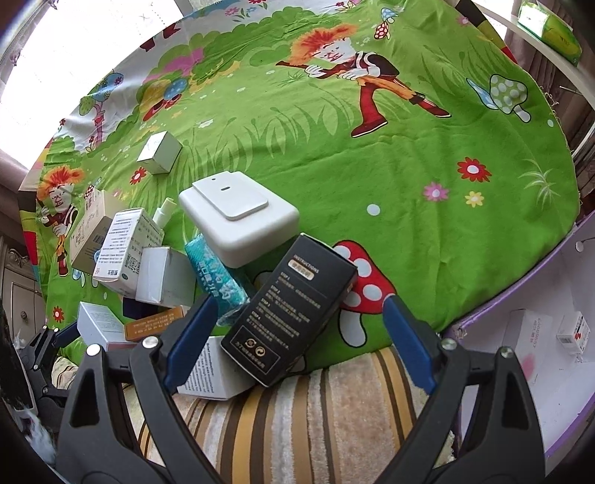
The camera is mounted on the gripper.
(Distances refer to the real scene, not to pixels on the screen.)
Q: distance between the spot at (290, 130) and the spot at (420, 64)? 0.183 m
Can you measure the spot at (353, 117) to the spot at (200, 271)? 0.197 m
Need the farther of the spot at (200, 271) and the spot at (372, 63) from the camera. The spot at (372, 63)
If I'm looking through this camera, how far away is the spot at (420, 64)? 0.192 m
